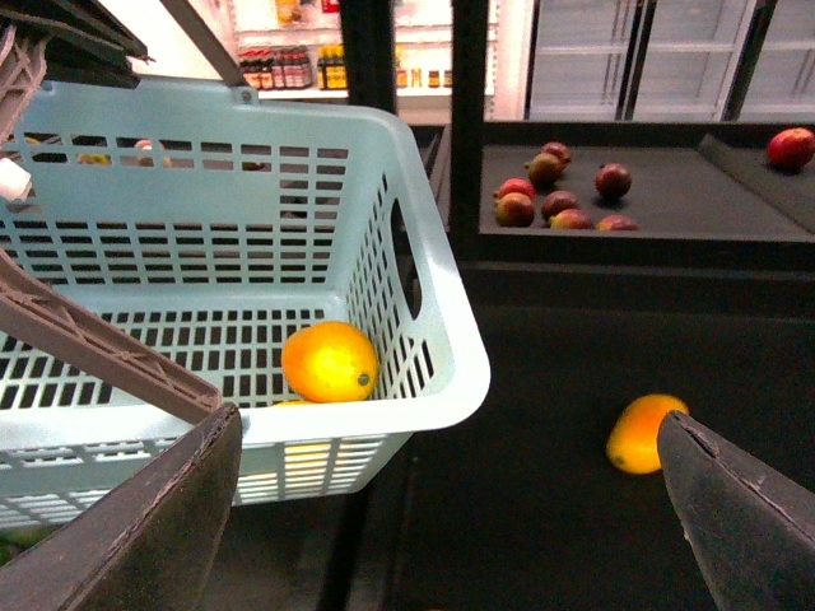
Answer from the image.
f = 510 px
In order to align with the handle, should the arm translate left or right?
left
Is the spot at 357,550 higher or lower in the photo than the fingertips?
lower
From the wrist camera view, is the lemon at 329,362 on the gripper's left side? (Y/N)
Y
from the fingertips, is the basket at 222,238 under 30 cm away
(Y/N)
N
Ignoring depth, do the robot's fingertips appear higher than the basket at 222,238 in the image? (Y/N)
N
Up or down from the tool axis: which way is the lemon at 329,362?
down
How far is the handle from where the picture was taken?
15.3 cm
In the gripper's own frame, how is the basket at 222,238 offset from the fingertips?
left 17.8 cm / down 10.4 cm / forward 35.6 cm
